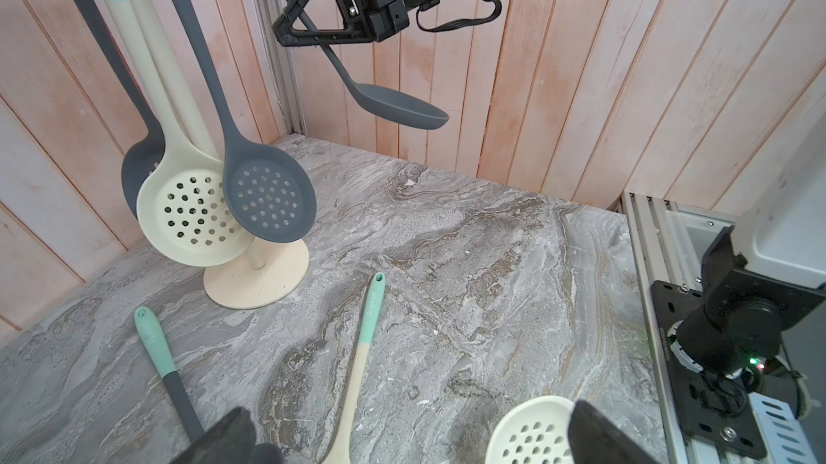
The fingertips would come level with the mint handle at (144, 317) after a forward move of 23.1 centimetres.
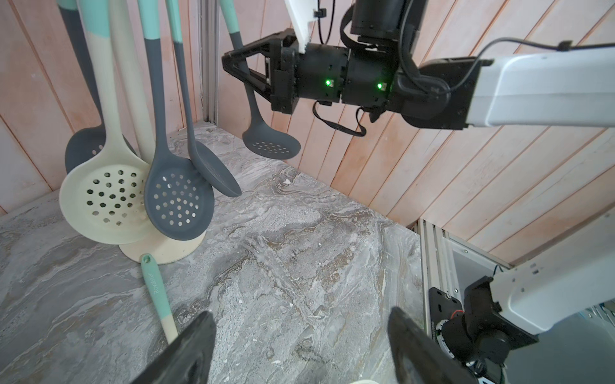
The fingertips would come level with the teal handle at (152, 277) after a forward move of 17.5 centimetres.
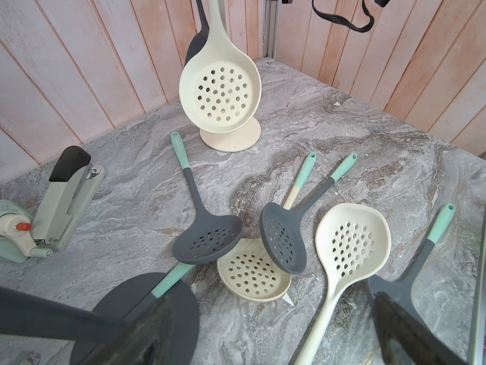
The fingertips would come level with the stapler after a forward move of 17.8 centimetres.
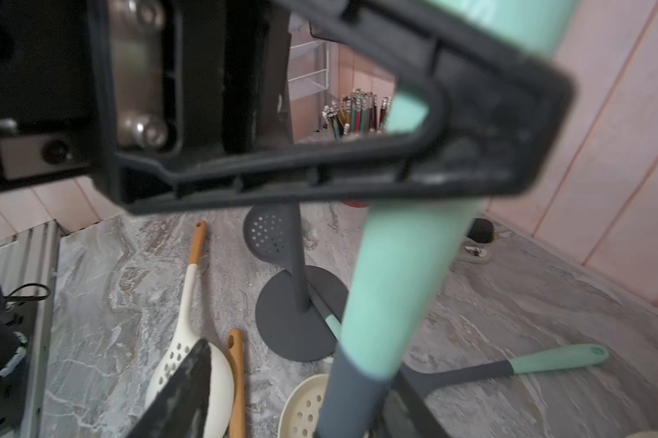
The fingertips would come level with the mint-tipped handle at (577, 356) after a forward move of 16.4 centimetres.
